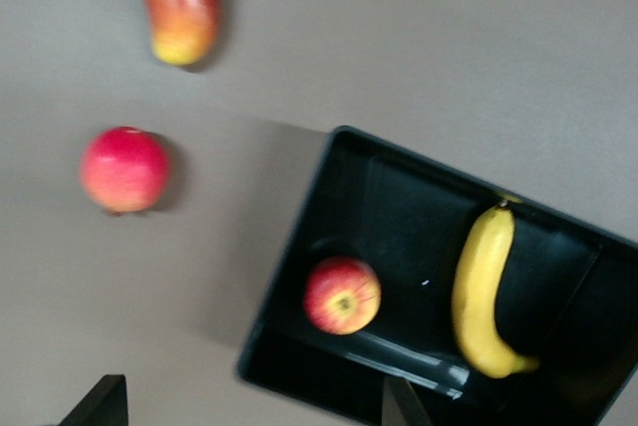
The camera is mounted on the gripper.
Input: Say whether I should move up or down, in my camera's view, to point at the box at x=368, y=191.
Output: up
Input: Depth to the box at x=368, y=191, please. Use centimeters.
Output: approximately 44.3 centimetres
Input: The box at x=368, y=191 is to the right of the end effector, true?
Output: yes
